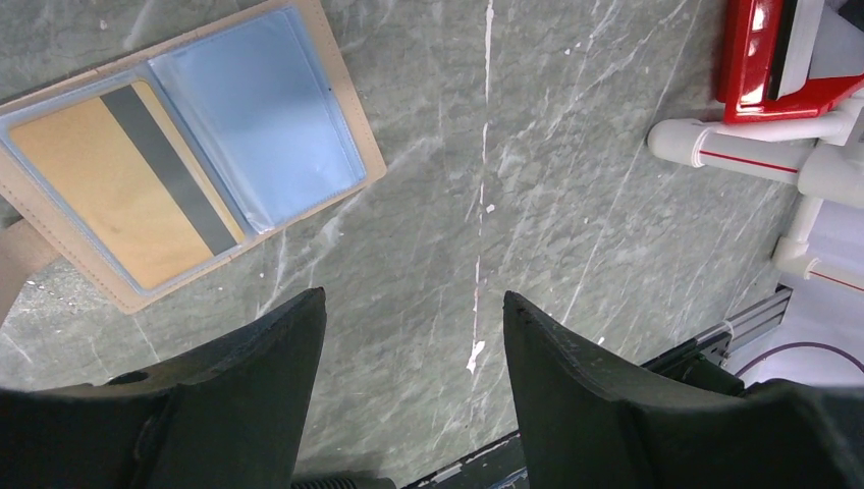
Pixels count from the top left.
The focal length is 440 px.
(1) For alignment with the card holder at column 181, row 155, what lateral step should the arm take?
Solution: left by 114mm
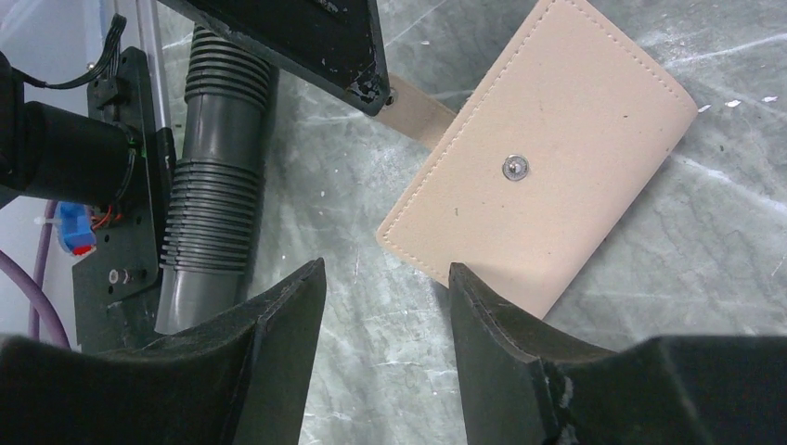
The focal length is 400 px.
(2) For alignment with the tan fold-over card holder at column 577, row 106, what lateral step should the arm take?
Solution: right by 65mm
